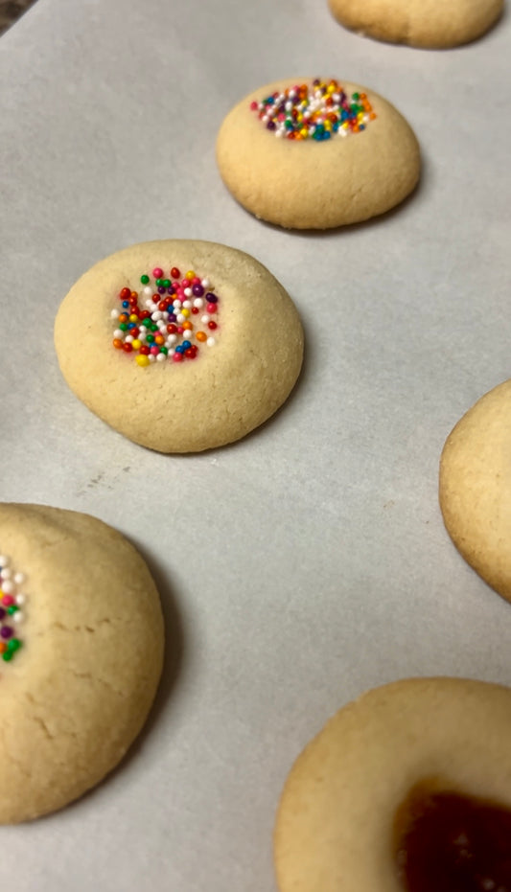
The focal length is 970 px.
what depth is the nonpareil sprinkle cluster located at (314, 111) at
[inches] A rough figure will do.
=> 8 in
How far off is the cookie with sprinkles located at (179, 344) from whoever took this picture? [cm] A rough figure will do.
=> 18 cm
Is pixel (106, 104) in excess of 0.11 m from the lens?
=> Yep
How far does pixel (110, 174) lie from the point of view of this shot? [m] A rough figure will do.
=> 0.20 m
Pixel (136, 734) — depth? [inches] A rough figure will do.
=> 6 in
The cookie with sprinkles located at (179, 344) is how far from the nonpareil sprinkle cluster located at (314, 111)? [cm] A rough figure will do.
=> 6 cm
